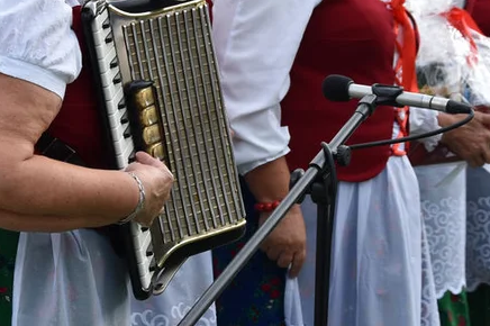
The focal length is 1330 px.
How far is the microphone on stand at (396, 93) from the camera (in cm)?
266.0
